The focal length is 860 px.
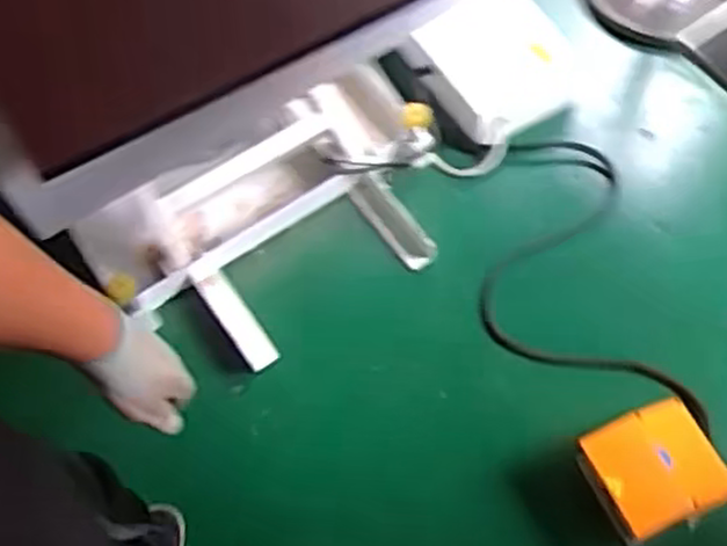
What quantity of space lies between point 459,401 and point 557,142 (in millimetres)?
612

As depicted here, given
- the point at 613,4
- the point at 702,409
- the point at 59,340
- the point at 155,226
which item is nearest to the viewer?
the point at 59,340

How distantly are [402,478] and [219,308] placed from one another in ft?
1.566

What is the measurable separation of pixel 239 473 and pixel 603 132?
3.493 feet

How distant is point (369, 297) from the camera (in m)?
1.730

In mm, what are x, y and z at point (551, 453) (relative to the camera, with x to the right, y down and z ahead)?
(349, 336, 1581)

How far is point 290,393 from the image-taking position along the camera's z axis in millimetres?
1643

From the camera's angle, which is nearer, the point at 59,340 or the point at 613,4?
the point at 59,340

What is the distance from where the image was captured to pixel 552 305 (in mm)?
1677

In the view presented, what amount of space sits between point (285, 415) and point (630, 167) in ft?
3.010

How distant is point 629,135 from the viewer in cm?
188.1

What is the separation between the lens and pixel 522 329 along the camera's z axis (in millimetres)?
1665

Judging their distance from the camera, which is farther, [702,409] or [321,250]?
[321,250]

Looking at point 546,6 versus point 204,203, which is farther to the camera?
point 546,6

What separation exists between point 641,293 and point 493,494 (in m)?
0.480

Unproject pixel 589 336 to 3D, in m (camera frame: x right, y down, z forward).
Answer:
(0.433, 0.122, 1.627)

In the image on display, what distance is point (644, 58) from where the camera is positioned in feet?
6.549

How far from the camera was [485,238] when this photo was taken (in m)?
1.767

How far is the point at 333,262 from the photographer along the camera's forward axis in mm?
1758

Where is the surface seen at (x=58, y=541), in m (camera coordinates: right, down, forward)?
(-0.184, 0.162, 0.533)

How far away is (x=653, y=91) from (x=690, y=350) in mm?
647

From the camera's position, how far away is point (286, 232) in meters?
1.777

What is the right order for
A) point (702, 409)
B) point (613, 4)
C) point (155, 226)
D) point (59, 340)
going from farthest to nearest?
point (613, 4) → point (155, 226) → point (702, 409) → point (59, 340)
